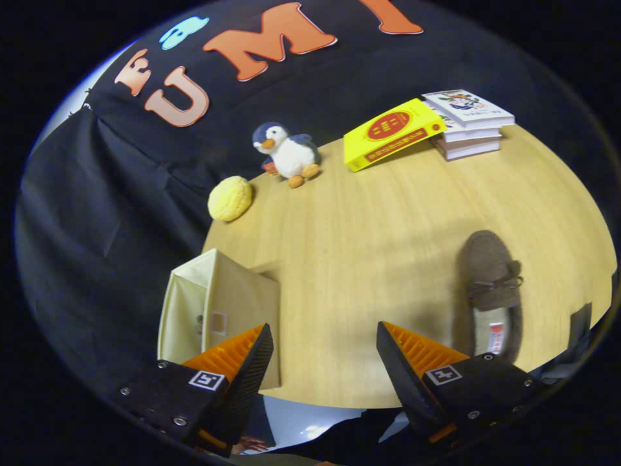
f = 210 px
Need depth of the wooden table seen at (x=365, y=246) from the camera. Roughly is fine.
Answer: 37 cm.
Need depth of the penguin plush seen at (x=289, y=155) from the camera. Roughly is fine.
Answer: 55 cm.
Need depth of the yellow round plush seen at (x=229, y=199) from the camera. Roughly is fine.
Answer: 63 cm.
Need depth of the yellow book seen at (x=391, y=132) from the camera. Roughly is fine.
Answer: 42 cm.
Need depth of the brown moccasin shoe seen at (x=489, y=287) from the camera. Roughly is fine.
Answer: 16 cm.
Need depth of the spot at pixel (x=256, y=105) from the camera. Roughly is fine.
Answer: 62 cm.
